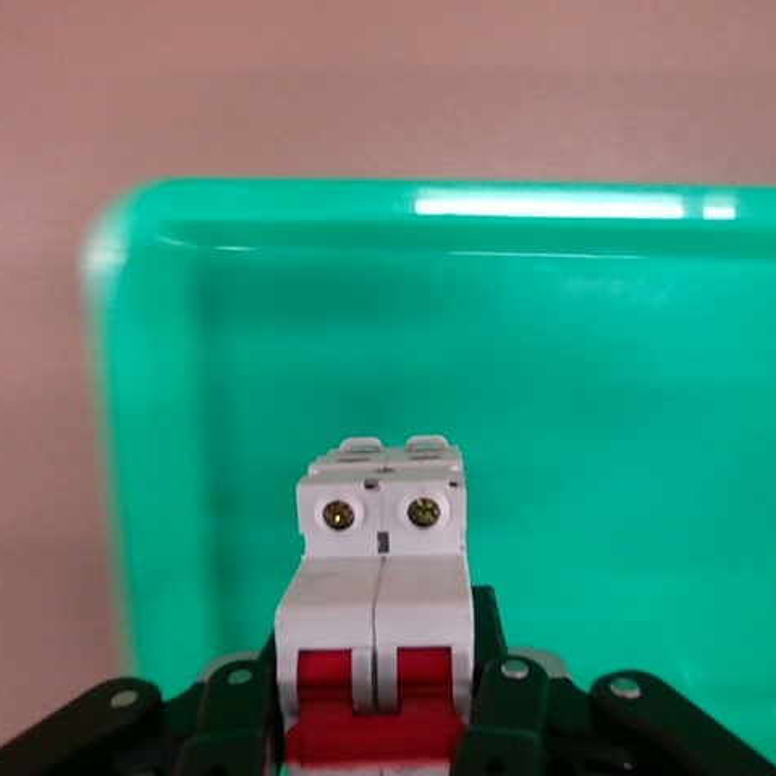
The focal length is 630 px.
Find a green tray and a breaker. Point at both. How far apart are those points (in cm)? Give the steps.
Green tray: pixel (686, 383), depth ≈ 25.7 cm
Breaker: pixel (374, 615), depth ≈ 11.8 cm
Gap in the image plane ≈ 12.4 cm
Depth gap = 25.7 - 11.8 = 13.9 cm
Straight-line distance = √(gap in the image plane² + depth gap²) = √(12.4² + 13.9²) = 18.6 cm
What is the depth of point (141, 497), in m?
0.251
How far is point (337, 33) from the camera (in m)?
0.232
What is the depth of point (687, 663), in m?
0.287
